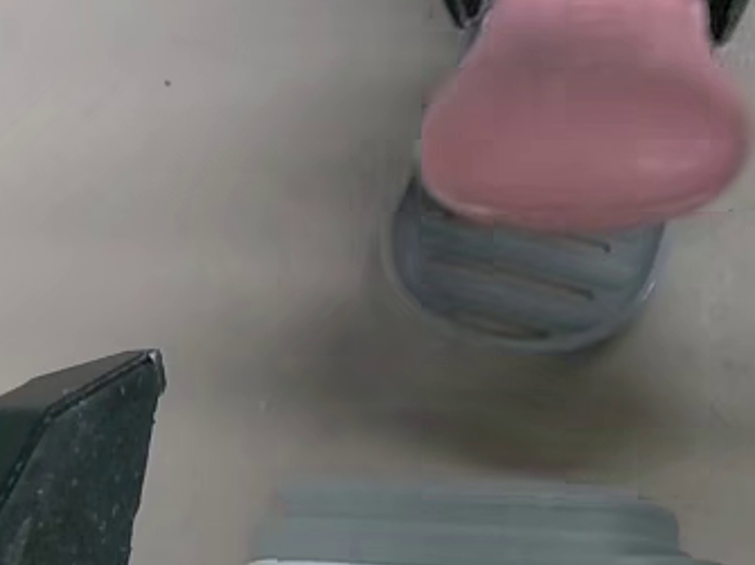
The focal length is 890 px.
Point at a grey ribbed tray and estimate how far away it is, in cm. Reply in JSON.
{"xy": [526, 259], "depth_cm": 17.7}
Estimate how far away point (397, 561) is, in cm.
12.0
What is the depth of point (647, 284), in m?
0.172
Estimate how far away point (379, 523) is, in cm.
12.3
